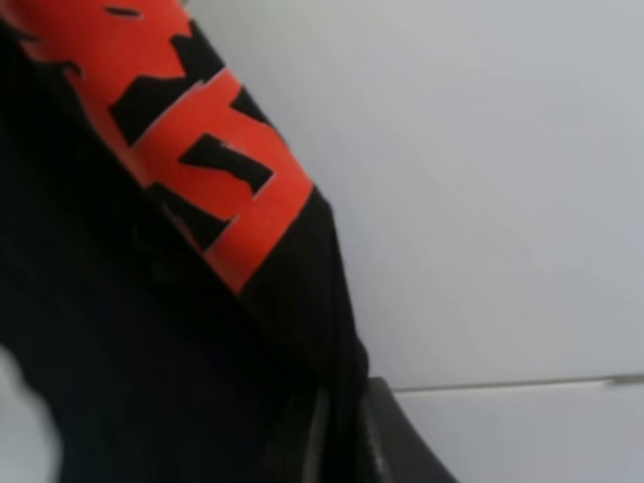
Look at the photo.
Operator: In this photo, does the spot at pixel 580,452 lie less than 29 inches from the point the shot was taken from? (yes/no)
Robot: Yes
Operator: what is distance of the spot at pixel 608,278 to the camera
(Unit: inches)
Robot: Roughly 19.3 inches
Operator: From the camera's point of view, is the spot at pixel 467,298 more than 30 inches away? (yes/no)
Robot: No
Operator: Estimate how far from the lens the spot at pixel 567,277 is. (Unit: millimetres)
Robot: Roughly 497 millimetres
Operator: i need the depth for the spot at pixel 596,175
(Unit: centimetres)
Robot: Roughly 48.2 centimetres
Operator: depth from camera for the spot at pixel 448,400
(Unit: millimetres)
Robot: Roughly 544 millimetres
